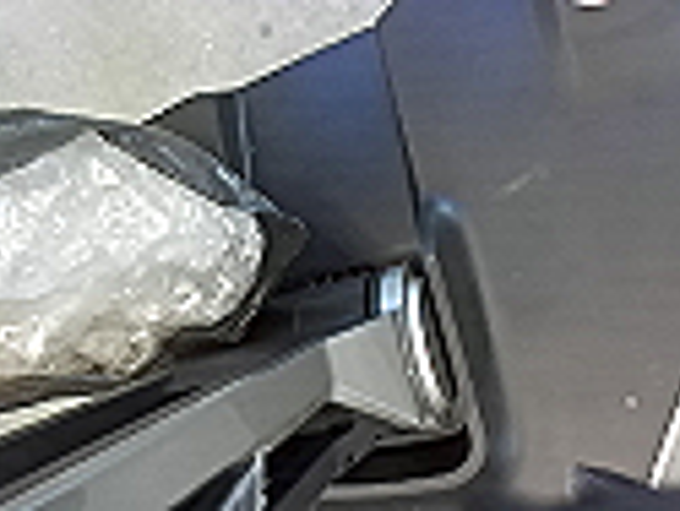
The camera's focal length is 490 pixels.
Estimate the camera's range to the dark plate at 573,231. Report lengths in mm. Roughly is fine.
Around 347mm
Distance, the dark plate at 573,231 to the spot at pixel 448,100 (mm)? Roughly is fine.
Around 146mm
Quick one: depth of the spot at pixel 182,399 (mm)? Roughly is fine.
Around 188mm
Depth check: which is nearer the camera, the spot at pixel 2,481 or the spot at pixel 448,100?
The spot at pixel 2,481
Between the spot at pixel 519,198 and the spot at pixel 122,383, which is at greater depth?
The spot at pixel 519,198
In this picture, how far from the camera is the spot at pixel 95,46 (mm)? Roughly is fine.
Around 913mm
